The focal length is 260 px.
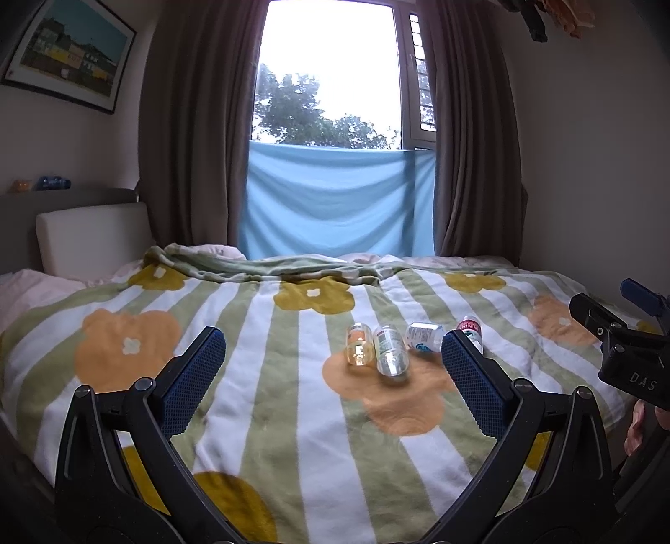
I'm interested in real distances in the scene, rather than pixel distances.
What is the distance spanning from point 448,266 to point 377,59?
1.29 m

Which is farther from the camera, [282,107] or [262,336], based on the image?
[282,107]

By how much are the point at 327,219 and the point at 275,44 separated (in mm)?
1147

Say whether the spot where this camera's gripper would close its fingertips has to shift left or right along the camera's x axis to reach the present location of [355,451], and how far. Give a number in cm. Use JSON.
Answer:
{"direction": "right", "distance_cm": 2.7}

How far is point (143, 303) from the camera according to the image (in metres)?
0.54

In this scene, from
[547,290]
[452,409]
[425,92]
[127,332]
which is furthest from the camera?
[425,92]

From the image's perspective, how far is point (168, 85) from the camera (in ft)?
2.94

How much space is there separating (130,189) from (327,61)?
4.324 ft

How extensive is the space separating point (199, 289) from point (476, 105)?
160.0cm

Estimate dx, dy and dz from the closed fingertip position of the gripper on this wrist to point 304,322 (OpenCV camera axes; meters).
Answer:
(-0.080, 0.134, 0.510)

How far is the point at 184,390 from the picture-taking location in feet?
0.23

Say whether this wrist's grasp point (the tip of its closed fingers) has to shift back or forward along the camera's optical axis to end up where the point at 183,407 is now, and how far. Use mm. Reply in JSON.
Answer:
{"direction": "back", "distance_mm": 64}

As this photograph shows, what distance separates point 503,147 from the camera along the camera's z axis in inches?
46.45

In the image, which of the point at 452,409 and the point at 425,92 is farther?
the point at 425,92

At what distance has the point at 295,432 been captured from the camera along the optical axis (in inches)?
11.79

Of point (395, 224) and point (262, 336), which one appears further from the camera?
point (395, 224)

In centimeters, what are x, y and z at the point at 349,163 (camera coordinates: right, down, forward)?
(7.3, -49.8, 132.9)

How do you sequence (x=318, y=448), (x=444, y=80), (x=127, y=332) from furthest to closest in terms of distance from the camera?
(x=444, y=80)
(x=127, y=332)
(x=318, y=448)

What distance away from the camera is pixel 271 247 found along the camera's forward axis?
137.1 cm

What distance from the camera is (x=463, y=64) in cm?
103.3

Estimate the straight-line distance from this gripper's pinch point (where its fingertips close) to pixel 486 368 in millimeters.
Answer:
78

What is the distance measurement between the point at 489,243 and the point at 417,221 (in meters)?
0.46

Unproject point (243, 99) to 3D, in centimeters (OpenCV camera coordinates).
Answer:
(-43.7, -74.8, 101.4)

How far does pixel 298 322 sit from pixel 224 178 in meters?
0.80

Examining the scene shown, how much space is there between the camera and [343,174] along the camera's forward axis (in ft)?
4.39

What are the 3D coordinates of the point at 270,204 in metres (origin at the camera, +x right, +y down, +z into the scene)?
(-0.342, -0.277, 1.318)

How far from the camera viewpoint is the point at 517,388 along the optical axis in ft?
0.20
